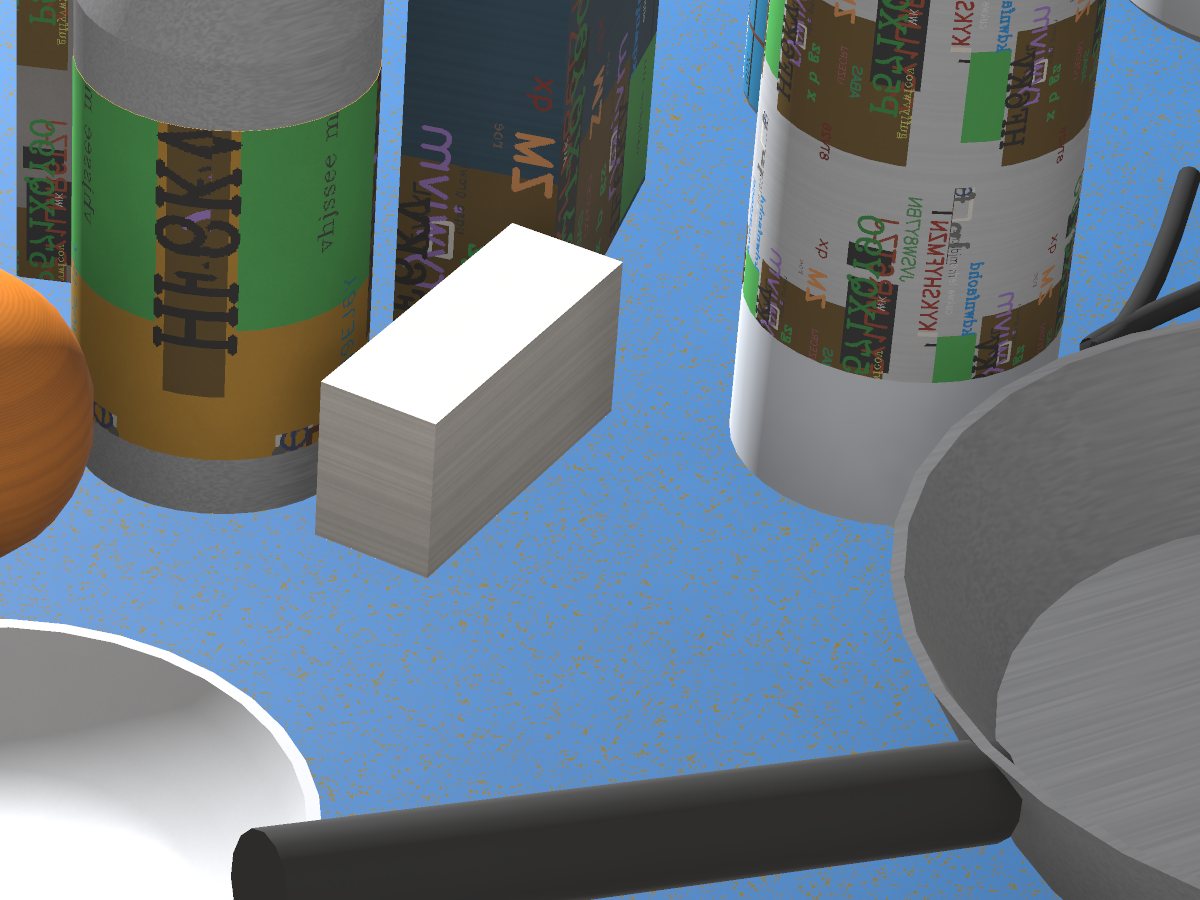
> I need the length of the block near <466, 399>. Use m.
A ruler laid along the block near <466, 399> would read about 0.098 m.
> I'd like the distance from the camera to the block near <466, 399>. Use m.
In this image, the depth of the block near <466, 399> is roughly 1.147 m.
